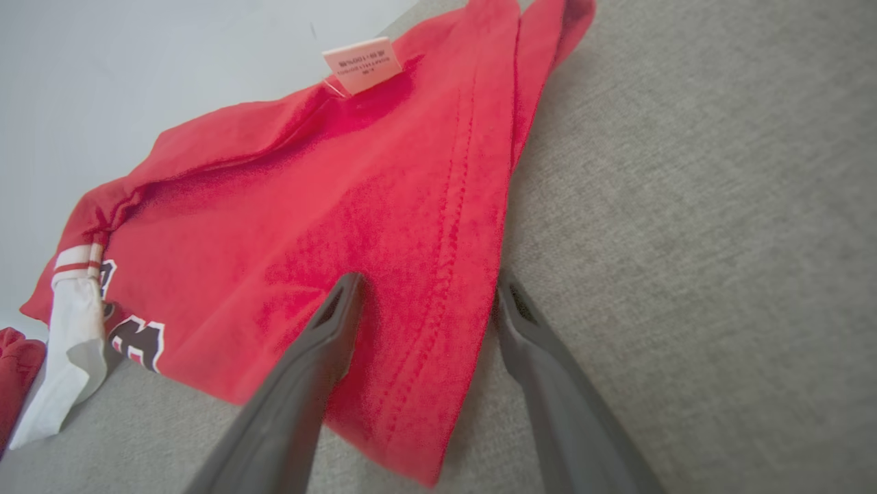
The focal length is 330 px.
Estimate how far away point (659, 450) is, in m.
0.061
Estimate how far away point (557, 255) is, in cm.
8.7
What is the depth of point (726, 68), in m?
0.092
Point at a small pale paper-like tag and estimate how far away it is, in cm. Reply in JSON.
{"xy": [364, 63], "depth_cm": 12.9}
